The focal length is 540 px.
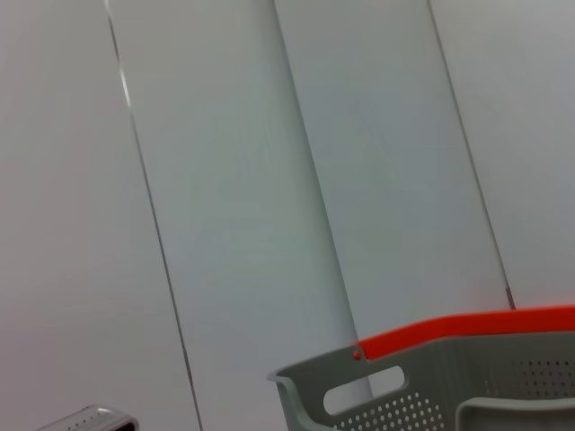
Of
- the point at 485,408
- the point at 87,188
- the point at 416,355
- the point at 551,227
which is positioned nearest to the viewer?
the point at 485,408

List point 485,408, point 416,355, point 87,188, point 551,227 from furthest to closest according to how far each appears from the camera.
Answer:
point 87,188
point 416,355
point 551,227
point 485,408

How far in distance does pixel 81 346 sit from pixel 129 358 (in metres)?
0.074

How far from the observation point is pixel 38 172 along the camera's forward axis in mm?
831

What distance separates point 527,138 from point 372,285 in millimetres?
357

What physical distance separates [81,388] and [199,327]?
0.636ft

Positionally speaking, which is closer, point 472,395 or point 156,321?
point 472,395

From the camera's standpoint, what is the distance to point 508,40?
0.543 metres

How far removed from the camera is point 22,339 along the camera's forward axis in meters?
0.796

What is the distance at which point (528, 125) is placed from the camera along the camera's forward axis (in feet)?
1.777

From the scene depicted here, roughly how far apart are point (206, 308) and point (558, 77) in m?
0.618

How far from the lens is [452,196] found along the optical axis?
0.648 m

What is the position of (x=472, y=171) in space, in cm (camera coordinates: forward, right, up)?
(61.5, 20.1, 5.1)

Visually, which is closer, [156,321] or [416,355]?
[416,355]

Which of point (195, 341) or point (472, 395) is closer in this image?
point (472, 395)

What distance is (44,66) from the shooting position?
0.852 m

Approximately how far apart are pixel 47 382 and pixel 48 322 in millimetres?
85

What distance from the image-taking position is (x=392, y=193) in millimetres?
745

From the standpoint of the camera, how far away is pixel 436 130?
651mm

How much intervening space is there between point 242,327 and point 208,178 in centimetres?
25.7

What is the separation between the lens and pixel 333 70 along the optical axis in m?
0.808

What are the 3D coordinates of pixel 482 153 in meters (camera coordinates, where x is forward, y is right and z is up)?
(0.597, 0.207, 0.069)

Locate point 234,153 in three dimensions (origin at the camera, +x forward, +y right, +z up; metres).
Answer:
(0.933, -0.102, 0.110)
